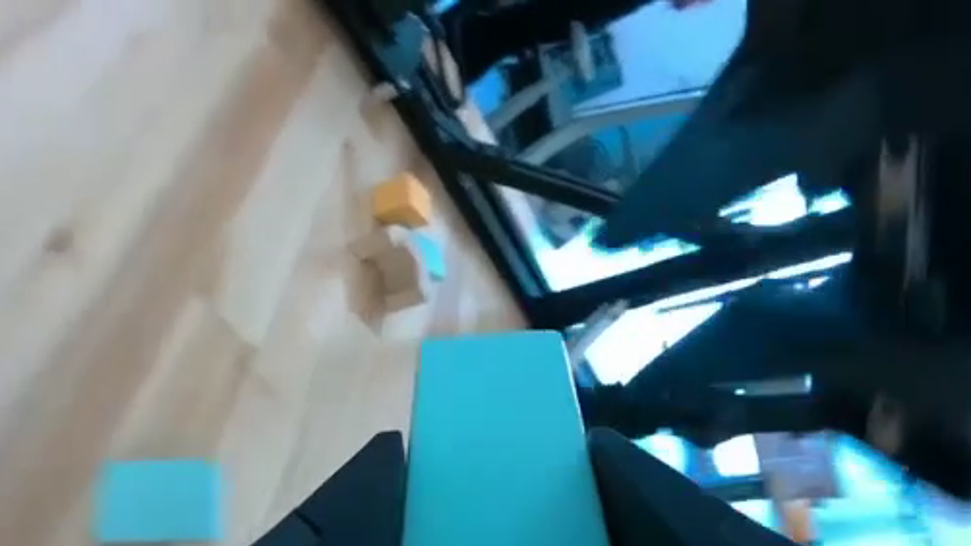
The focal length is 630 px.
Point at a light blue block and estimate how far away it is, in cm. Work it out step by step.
Location: (157, 494)
Endpoints: (98, 503), (220, 500)
Apparent size = √((220 − 98)² + (503 − 500)²) = 122 px
Physical size ≈ 4.3 cm
Depth = focal length × physical size / apparent size = 630 × 4.3 / 122 = 22.2 cm
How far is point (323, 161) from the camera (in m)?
0.417
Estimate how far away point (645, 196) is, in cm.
13.6
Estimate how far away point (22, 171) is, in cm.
23.4
